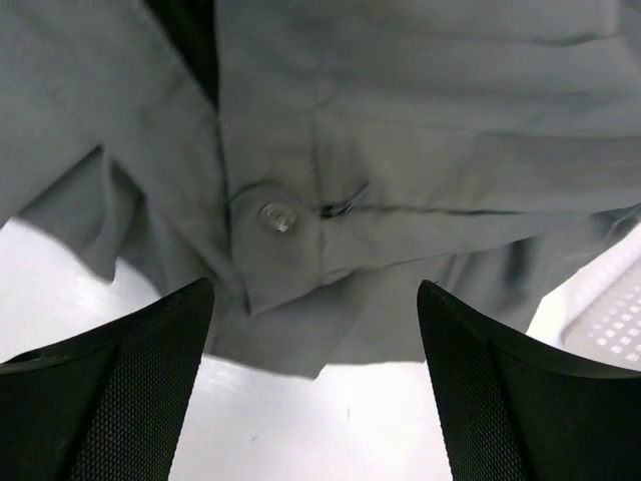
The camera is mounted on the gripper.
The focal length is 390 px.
1. At what distance from the camera does the spot at pixel (363, 226) appear?
(a) 38.5 centimetres (b) 18.3 centimetres
b
2. Could you tell me how far apart the spot at pixel (420, 169) and the spot at pixel (337, 111) really are?
(a) 4.5 centimetres (b) 6.8 centimetres (c) 3.0 centimetres (d) 10.3 centimetres
a
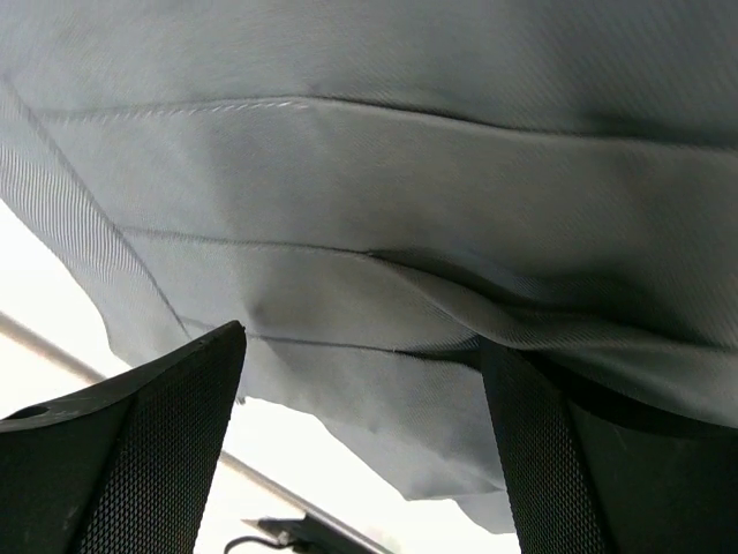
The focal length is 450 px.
3. At what distance from the camera does the spot at pixel (459, 253) appear?
(a) 12.2 centimetres (b) 4.9 centimetres (c) 7.7 centimetres (d) 19.3 centimetres
a
4. Could you tell me how far apart the spot at pixel (635, 261) and the spot at pixel (575, 225) really are?
1.6 centimetres.
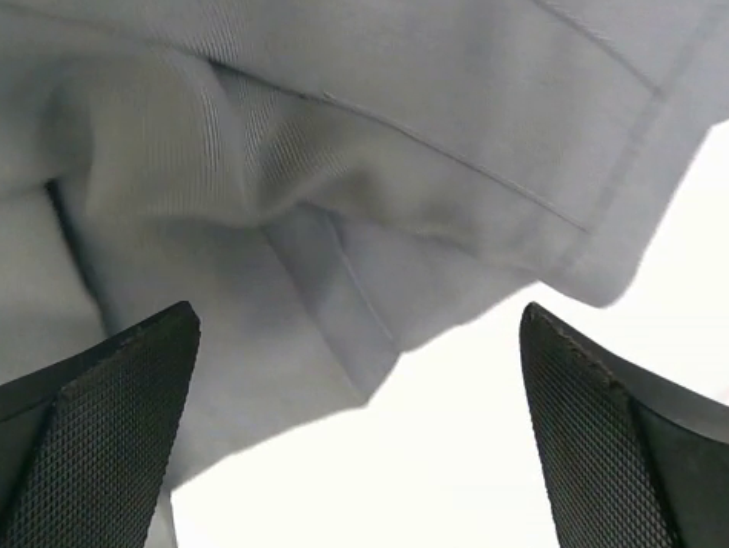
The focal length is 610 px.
5. At what distance from the camera does the spot at pixel (309, 69) appear?
(a) 7.5 centimetres (b) 14.8 centimetres
b
6. Could you tell me how far apart the spot at pixel (623, 340) and the spot at pixel (69, 43) really are?
(a) 23.0 centimetres (b) 11.0 centimetres
a
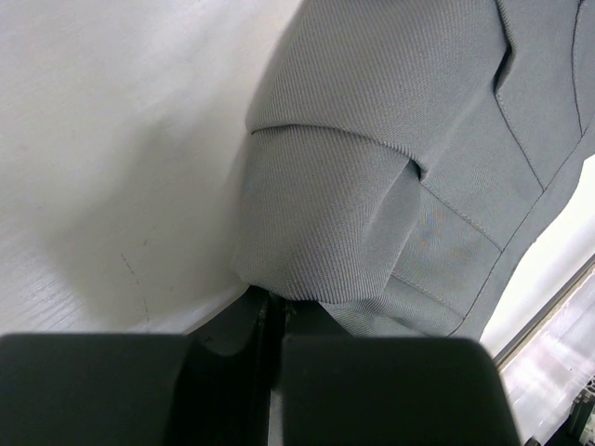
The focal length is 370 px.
7. At what distance from the camera does the spot at pixel (464, 39) appear?
(a) 13.3 centimetres (b) 26.8 centimetres (c) 6.6 centimetres (d) 54.0 centimetres
a
8. Could you tell me how far apart the spot at pixel (341, 210) and the spot at pixel (260, 149) really are?
(a) 3.4 centimetres (b) 5.4 centimetres
a
